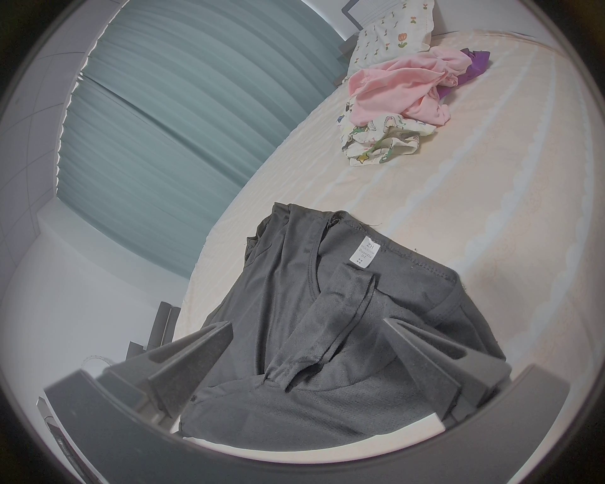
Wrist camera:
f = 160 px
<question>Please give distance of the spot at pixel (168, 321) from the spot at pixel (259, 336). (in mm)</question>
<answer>2289 millimetres</answer>
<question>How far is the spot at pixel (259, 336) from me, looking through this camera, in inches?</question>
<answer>8.2 inches</answer>
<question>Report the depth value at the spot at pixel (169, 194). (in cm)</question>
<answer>135.5 centimetres</answer>
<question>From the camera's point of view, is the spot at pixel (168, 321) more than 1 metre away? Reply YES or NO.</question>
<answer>YES</answer>
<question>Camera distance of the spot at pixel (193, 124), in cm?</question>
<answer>102.2 centimetres</answer>
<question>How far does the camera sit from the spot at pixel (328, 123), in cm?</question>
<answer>51.1 centimetres</answer>
